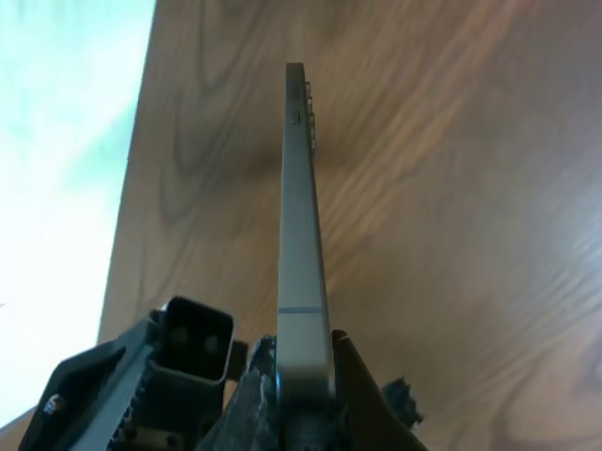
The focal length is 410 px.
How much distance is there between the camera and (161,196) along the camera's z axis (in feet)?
1.844

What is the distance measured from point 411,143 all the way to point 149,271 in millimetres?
459

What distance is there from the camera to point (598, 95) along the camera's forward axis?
11.01 inches

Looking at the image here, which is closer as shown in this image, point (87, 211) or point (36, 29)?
point (36, 29)

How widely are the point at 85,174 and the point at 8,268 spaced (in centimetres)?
15.8

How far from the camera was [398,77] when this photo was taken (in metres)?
0.345

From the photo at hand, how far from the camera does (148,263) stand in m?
0.632

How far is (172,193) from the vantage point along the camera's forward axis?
55.0 cm

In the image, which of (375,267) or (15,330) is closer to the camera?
(375,267)

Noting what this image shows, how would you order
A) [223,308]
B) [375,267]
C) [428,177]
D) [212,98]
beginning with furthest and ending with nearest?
[223,308] > [212,98] > [375,267] > [428,177]

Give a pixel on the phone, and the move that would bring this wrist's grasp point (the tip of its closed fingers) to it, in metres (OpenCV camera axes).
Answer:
(296,188), offset (0.001, -0.044, 0.008)

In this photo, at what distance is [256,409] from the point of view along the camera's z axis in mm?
71

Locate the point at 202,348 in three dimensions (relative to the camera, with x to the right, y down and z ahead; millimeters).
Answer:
(-55, 69, 228)

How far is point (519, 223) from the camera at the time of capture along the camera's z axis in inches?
13.07

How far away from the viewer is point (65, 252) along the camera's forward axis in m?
0.587

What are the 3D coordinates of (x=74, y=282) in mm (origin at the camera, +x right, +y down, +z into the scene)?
(-364, 92, 646)

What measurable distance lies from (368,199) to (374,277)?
0.083 m
